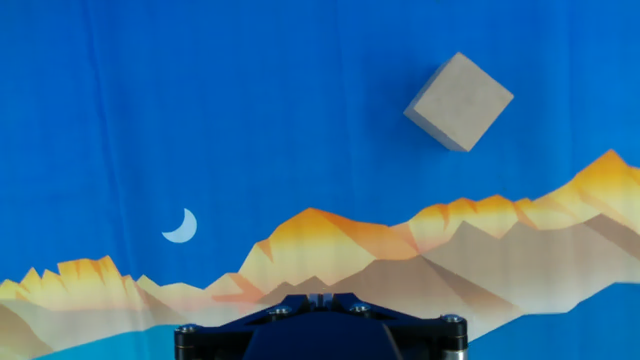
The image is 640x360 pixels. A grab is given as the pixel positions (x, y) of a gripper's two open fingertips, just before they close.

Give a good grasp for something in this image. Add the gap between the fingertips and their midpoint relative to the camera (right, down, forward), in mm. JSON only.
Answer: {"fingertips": [[417, 76], [489, 134]], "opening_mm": 82, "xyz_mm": [116, -72, 403]}

